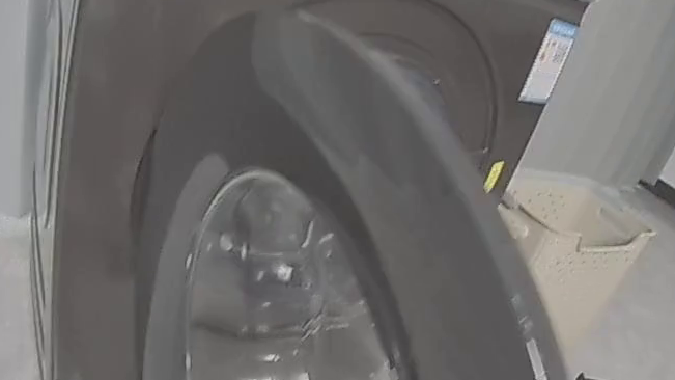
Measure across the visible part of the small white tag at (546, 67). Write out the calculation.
True size ≈ 11.4 cm
Edge pixels: (532, 102), (566, 21)
Apparent size = √((566 − 532)² + (102 − 21)²) = 88 px
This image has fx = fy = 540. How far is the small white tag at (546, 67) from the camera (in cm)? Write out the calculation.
Depth = focal length × true size / apparent size = 540 × 11.4 / 88 = 70.0 cm
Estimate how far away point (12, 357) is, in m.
0.759
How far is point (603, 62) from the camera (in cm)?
178.5
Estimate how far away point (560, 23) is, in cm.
63.9
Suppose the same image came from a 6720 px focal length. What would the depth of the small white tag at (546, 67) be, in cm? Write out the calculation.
Depth = focal length × true size / apparent size = 6720 × 11.4 / 88 = 870.5 cm
